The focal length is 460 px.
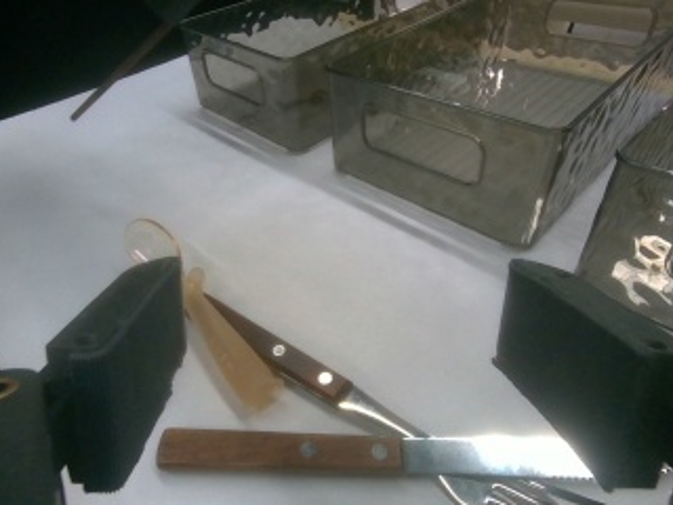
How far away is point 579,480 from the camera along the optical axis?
0.580ft

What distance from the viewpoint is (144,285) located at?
3.18 inches

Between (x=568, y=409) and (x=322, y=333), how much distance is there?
0.520 ft

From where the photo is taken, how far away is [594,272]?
234mm

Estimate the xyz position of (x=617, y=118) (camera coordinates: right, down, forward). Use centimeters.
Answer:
(16.4, -7.8, 28.0)

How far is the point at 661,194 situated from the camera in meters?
0.19

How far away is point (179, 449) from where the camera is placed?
0.18m

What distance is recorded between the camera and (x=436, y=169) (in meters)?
0.28

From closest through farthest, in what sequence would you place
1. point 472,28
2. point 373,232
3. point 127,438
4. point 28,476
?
point 28,476, point 127,438, point 373,232, point 472,28

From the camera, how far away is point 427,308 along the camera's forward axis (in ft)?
0.80

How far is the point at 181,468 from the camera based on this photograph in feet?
0.60

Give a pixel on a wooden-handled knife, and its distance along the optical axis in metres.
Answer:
(276,449), 0.178 metres

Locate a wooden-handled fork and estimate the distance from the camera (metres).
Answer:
[297, 367], 0.208 metres

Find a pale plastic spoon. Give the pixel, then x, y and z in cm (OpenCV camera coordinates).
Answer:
(223, 341), at (-5.3, 4.2, 21.3)

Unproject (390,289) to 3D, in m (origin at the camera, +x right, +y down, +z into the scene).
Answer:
(0.029, 0.020, 0.254)

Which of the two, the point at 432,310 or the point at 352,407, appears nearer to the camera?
the point at 352,407

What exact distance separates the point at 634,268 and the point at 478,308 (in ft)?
0.23

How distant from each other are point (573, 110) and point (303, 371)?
0.32m

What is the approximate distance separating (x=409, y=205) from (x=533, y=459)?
0.17 m

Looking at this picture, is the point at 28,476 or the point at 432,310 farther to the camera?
the point at 432,310
